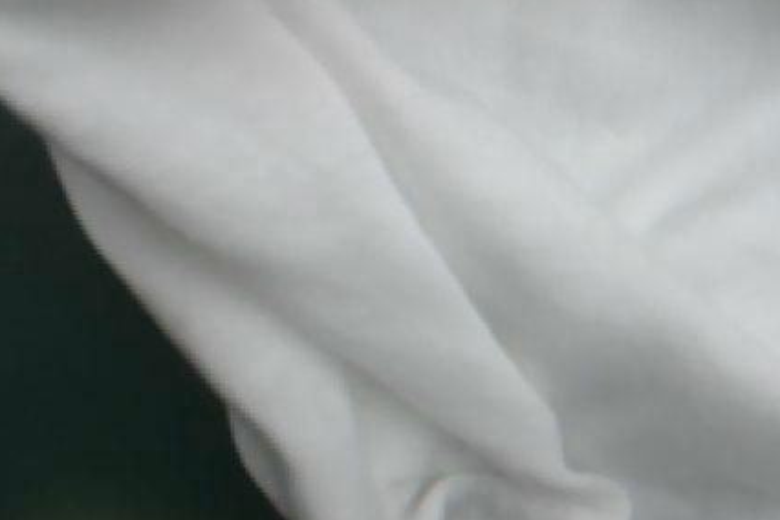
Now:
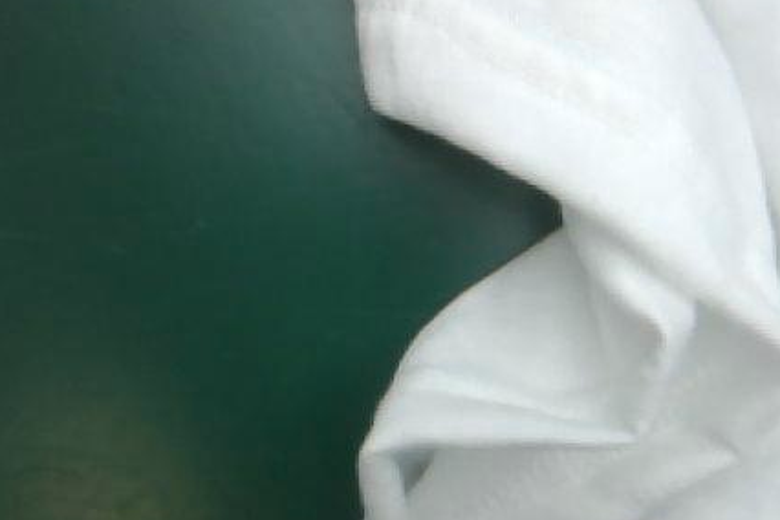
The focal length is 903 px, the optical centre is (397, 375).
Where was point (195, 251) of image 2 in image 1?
out of view
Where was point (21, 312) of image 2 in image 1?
out of view
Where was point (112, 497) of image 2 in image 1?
out of view
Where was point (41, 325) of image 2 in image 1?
out of view
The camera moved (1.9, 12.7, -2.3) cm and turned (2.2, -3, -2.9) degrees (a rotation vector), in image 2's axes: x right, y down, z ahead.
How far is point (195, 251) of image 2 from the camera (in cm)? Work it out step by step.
Same point in image 1: out of view, so can't triangulate
Depth by eye ~ 16.0 cm
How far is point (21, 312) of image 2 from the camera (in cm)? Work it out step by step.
Same point in image 1: out of view, so can't triangulate
Depth by eye ~ 16.3 cm
